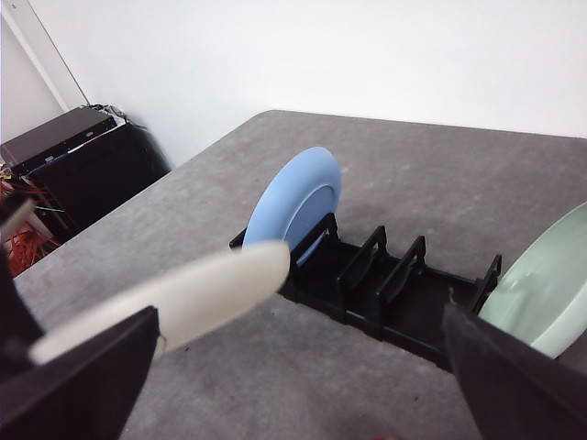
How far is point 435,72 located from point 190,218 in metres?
0.540

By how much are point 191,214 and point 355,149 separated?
1.165 ft

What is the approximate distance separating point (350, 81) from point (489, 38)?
30.6 cm

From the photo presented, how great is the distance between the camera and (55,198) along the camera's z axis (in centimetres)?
163.3

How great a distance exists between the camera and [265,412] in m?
0.450

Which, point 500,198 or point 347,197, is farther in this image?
point 347,197

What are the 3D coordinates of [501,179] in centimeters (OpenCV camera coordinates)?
(31.0, -6.2, 64.7)

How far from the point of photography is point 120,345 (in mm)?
98

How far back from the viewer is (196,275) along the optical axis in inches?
13.02

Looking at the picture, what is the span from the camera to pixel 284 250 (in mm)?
402

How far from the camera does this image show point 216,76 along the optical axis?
1211 millimetres

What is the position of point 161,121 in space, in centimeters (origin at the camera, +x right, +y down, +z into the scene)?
(-54.7, -38.2, 163.1)

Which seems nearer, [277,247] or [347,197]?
[277,247]

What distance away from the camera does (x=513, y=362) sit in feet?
0.288

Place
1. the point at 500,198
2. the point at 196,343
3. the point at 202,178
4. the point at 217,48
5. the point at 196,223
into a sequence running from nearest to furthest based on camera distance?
1. the point at 196,343
2. the point at 500,198
3. the point at 196,223
4. the point at 202,178
5. the point at 217,48

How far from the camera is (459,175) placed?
0.685 m

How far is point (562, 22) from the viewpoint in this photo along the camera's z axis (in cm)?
59.5

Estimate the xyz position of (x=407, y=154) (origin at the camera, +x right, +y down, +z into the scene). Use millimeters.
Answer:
(199, -121, 780)

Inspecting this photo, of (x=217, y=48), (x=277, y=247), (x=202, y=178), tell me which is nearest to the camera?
(x=277, y=247)

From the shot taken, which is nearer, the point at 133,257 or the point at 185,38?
the point at 133,257

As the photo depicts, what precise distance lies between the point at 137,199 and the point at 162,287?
2.238 feet

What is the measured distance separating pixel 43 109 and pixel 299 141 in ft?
5.942

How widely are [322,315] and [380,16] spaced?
0.568 meters
